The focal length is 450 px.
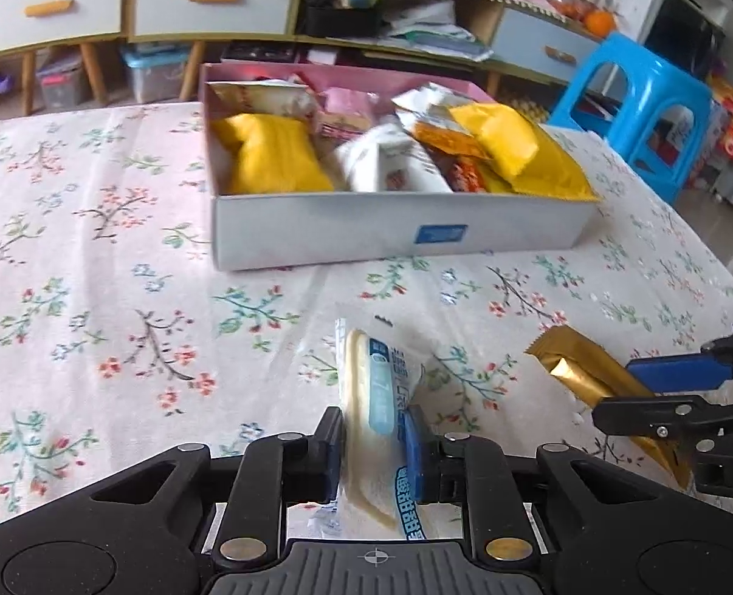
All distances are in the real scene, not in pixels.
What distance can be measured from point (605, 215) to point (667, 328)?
0.140 metres

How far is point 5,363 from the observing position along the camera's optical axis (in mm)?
163

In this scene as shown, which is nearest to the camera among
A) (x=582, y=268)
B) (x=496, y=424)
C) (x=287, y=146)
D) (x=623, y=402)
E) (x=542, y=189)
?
(x=623, y=402)

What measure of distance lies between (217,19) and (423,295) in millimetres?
960

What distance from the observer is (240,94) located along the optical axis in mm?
271

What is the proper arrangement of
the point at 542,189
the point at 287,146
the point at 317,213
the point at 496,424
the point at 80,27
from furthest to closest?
the point at 80,27, the point at 542,189, the point at 287,146, the point at 317,213, the point at 496,424

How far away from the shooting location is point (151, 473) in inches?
3.23

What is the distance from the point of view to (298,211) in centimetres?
21.3

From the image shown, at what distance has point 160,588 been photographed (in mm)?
48

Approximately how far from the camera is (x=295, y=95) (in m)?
0.271

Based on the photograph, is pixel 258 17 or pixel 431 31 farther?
pixel 431 31

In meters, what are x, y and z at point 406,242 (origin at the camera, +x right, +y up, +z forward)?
(0.022, 0.031, 0.251)

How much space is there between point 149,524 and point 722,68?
85.49 inches

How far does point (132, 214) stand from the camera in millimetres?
248

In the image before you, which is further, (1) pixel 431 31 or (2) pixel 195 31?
(1) pixel 431 31

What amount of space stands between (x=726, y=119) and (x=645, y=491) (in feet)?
6.356

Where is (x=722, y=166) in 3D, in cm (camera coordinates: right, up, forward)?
(156.0, 59.1, 148.4)

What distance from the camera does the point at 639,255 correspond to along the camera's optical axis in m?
0.343

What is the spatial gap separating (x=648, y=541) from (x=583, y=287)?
260 millimetres

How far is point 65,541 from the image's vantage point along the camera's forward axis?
5.3cm

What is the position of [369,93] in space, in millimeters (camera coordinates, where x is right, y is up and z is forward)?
(2, 181, 375)

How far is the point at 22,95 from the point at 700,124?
1.862m

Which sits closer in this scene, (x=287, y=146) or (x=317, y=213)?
(x=317, y=213)
